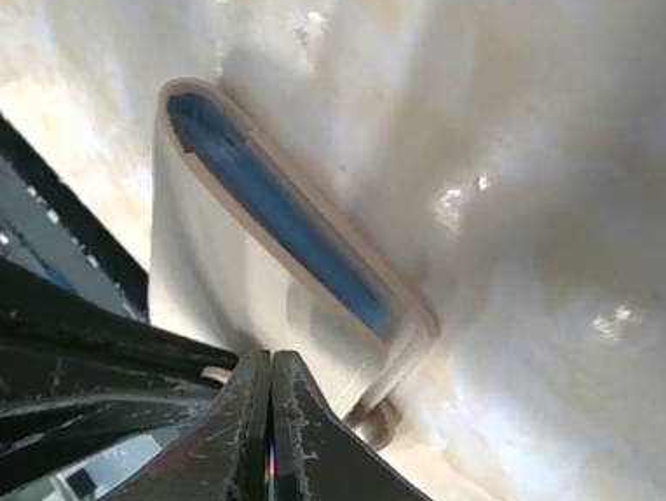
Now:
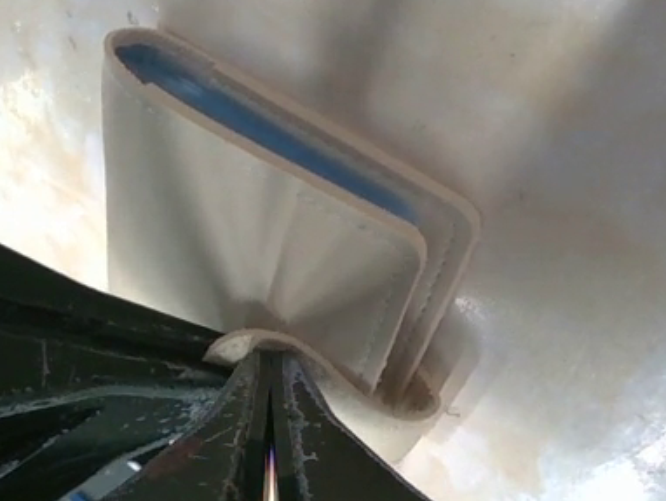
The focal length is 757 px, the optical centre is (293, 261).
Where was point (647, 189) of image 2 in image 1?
[464, 86]
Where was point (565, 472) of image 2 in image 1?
[467, 379]
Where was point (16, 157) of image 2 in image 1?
[69, 83]
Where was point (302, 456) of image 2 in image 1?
on the gripper
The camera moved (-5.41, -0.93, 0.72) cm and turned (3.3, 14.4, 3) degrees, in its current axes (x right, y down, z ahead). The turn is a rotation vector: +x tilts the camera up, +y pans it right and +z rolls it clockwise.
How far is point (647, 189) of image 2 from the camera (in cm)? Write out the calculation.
Match in image 1: (464, 86)
Lens distortion: small
Corrected for the turn = (464, 86) rotated by (-3.3, -14.4, -3) degrees = (262, 131)
Shift in x = 262 − 647 = -385 px
Pixels from centre = 262 − 293 = -31 px
Depth = (focal length × move right − pixels from centre × move ahead) ÷ shift = (757 × (-5.41) − (-31) × 0.72) ÷ (-385) = (-4095.37 − (-22.32)) ÷ (-385) = -4073.05 ÷ (-385) = 10.6 cm
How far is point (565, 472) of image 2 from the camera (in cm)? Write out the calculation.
Match in image 1: (467, 379)
Lens distortion: small
Corrected for the turn = (467, 379) rotated by (-3.3, -14.4, -3) degrees = (282, 416)
Shift in x = 282 − 565 = -283 px
Pixels from centre = 282 − 293 = -11 px
Depth = (focal length × move right − pixels from centre × move ahead) ÷ shift = (757 × (-5.41) − (-11) × 0.72) ÷ (-283) = (-4095.37 − (-7.92)) ÷ (-283) = -4087.45 ÷ (-283) = 14.4 cm
